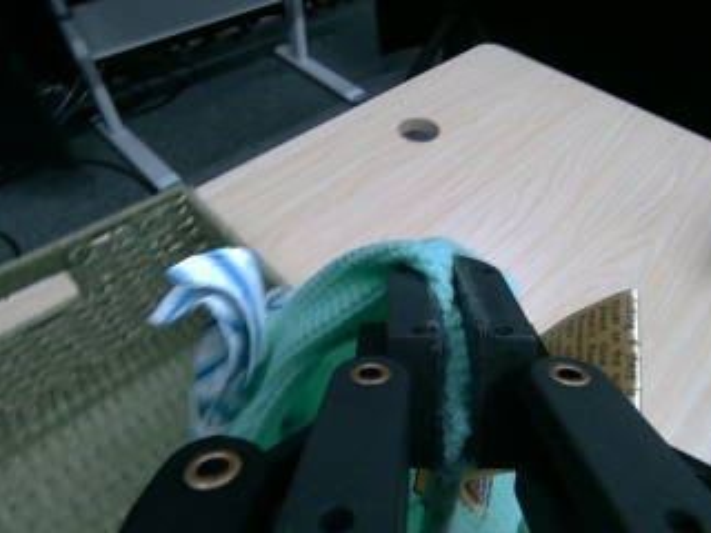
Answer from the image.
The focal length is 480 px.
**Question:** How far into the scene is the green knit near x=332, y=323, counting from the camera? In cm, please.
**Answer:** 12.1 cm

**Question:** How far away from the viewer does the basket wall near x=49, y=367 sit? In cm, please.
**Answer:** 34.7 cm

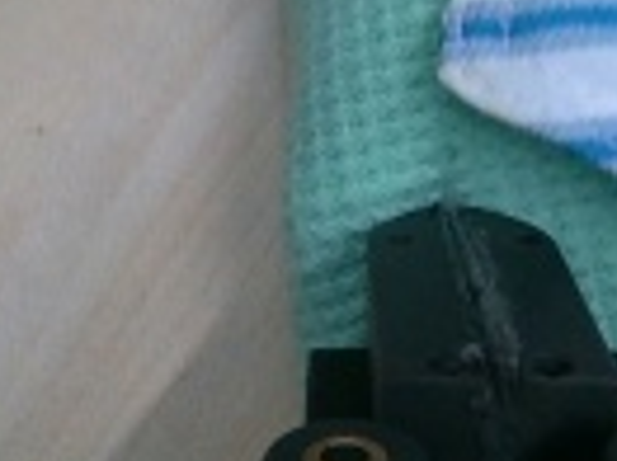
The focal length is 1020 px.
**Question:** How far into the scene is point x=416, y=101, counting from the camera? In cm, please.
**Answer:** 9.5 cm

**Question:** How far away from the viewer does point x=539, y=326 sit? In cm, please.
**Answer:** 8.1 cm

